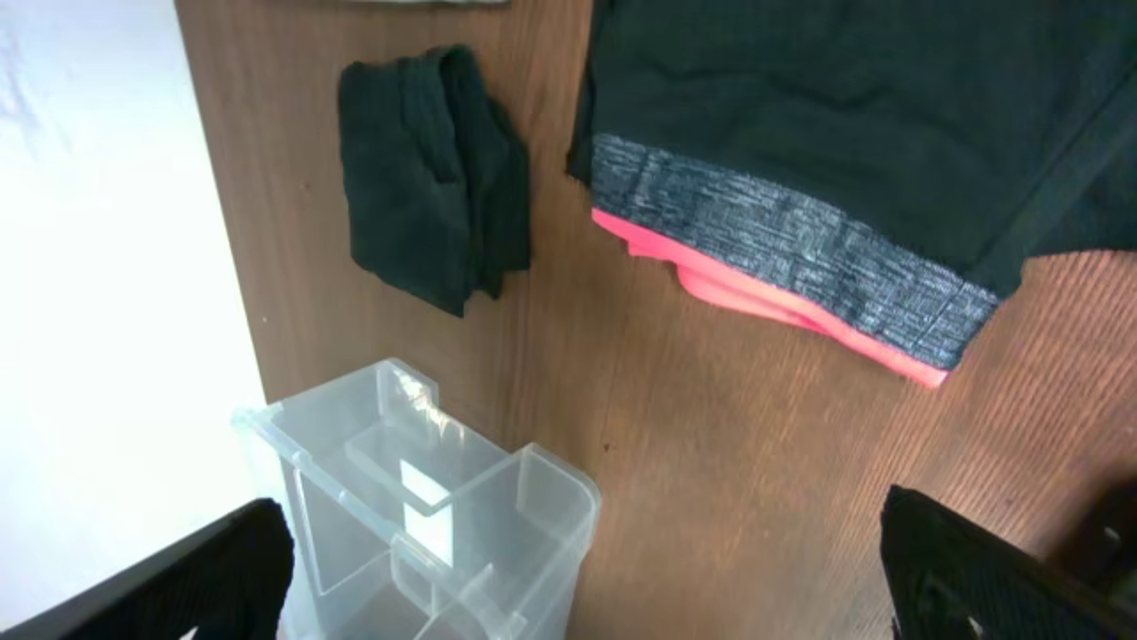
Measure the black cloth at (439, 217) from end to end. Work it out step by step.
Real span ≈ 16.5 cm
Edges: (424, 55), (449, 311)
Span in pixels = √((449 - 424)² + (311 - 55)²) = 257 px
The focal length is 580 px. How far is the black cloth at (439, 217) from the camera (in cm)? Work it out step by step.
Depth = focal length × real span / span in pixels = 580 × 16.5 / 257 = 37.2 cm
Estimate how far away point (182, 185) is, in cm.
58.1
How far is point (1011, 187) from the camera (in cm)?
19.2
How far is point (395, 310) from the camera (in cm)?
49.4
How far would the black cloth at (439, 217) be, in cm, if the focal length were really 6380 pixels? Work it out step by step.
Depth = focal length × real span / span in pixels = 6380 × 16.5 / 257 = 409.6 cm
